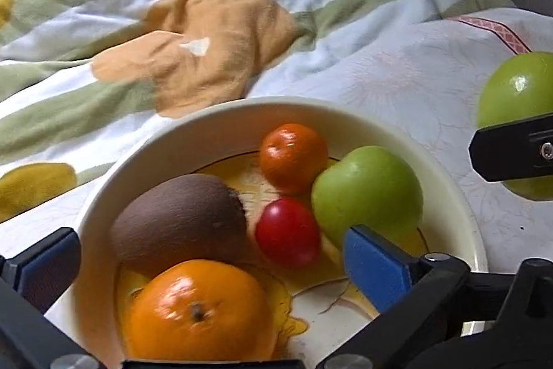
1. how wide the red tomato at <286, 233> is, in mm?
30
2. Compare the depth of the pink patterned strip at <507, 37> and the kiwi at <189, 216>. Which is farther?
pink patterned strip
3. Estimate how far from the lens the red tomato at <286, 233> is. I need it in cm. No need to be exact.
21
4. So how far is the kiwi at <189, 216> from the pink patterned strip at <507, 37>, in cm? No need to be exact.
29
